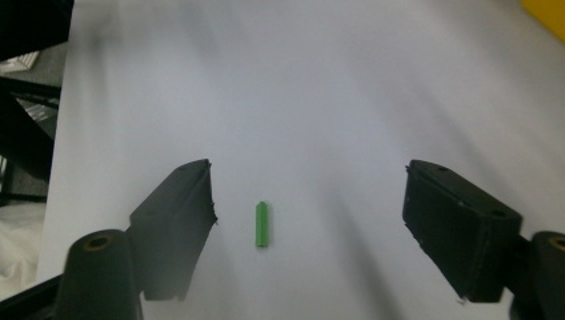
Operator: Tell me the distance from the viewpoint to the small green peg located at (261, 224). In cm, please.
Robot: Approx. 16.8 centimeters
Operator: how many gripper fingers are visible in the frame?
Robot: Two.
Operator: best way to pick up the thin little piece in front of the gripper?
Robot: Centre the jaws over it, come down close to the surface and close gently across its narrow sides.
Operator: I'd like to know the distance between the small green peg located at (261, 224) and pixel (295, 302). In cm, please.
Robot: Approx. 4.4 centimeters
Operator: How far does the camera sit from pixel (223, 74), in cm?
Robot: Approx. 23.0 centimeters
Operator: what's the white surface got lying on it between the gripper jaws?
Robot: A small green stick-like piece is lying on the white surface between the jaws.
